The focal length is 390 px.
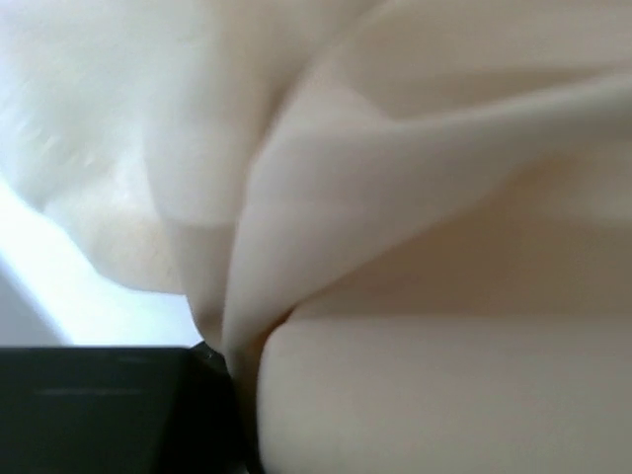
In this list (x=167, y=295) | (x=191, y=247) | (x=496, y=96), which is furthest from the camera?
(x=167, y=295)

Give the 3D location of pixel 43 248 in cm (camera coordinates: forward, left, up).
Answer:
(18.1, 12.5, -0.4)

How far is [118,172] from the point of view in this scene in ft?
0.471

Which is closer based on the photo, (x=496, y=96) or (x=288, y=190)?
(x=496, y=96)

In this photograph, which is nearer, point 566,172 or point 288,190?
point 566,172

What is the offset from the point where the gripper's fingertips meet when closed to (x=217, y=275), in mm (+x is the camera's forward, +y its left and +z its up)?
(8, 32, 3)

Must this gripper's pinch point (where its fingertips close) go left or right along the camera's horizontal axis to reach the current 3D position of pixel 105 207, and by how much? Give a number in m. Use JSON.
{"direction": "left", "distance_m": 0.076}

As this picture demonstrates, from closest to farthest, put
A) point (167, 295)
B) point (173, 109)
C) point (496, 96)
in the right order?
point (496, 96)
point (173, 109)
point (167, 295)

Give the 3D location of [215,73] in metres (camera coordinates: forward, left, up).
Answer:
(0.109, 0.026, 0.047)

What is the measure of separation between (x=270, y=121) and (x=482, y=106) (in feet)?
0.190

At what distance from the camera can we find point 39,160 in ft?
0.482

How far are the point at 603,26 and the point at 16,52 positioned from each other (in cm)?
16.2

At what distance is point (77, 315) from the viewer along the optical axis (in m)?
0.209

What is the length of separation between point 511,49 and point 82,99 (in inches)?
5.11

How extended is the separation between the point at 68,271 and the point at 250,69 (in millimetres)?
144

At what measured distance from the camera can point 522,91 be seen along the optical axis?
0.093m

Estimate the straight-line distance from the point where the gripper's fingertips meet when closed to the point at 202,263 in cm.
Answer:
3.8

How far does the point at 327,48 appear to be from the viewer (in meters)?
0.100

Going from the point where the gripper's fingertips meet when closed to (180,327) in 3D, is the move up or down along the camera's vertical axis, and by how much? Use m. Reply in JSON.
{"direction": "down", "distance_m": 0.026}

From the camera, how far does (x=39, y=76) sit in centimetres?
12.7

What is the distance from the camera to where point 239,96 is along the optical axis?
11.2 cm

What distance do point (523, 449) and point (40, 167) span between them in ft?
0.576

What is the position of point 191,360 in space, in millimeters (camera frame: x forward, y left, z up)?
(69, 21, -22)

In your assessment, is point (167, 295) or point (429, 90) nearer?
point (429, 90)

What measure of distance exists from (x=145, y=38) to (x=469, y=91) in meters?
0.091

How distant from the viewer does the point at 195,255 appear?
155mm

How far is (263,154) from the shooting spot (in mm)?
121
